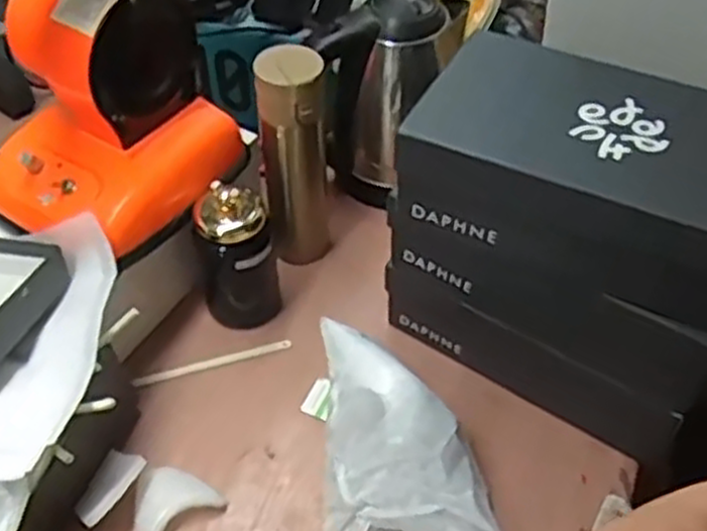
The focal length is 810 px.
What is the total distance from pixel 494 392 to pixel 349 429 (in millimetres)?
172

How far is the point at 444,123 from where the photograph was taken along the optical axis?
0.597m

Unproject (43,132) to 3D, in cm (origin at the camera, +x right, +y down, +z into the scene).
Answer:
(-28.3, -12.1, 75.1)

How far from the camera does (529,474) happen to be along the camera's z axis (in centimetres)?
73.0

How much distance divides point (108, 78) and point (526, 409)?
1.582ft

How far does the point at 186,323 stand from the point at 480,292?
1.015ft

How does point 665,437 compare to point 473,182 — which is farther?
point 665,437

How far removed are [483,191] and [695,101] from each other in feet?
0.586

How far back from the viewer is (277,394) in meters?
0.797

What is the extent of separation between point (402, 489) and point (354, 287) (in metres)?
0.289

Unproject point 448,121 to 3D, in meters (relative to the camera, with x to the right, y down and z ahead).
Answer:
(0.069, -0.105, 0.597)

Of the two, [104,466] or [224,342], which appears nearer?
[104,466]

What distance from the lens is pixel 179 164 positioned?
77.0 centimetres

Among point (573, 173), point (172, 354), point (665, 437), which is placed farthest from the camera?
point (172, 354)

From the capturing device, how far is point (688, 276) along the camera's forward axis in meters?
0.565

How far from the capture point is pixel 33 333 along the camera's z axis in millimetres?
700

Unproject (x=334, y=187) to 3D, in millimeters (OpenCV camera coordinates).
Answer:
(-23, -93, 971)

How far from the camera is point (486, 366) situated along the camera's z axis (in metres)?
0.789

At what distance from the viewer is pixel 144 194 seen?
74.7 cm

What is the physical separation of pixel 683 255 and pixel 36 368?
1.648ft

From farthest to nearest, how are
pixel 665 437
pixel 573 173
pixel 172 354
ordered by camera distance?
pixel 172 354, pixel 665 437, pixel 573 173

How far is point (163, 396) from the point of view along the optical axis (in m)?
0.793

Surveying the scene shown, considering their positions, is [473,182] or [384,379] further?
[384,379]
